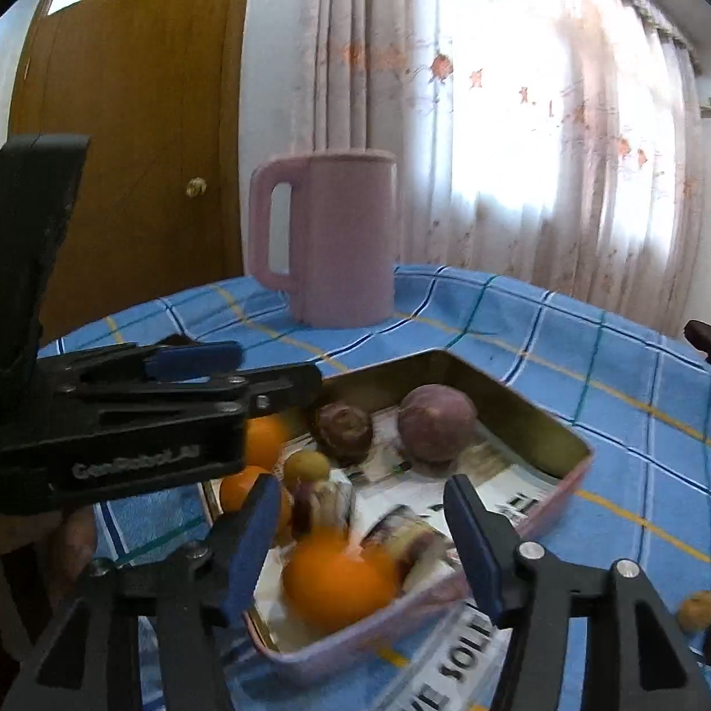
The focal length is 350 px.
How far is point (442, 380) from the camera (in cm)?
27.0
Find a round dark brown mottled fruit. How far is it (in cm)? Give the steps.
Pixel: (436, 419)
Endpoints: (432, 463), (441, 384)
Apparent size = √((441 − 432)² + (463 − 384)²) = 80 px
True size ≈ 4.9 cm
Distance = focal length × true size / apparent size = 350 × 4.9 / 80 = 21.4 cm
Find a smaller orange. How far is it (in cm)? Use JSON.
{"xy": [266, 434], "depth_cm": 19.6}
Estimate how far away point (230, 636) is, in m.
0.124
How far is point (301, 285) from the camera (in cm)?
40.5
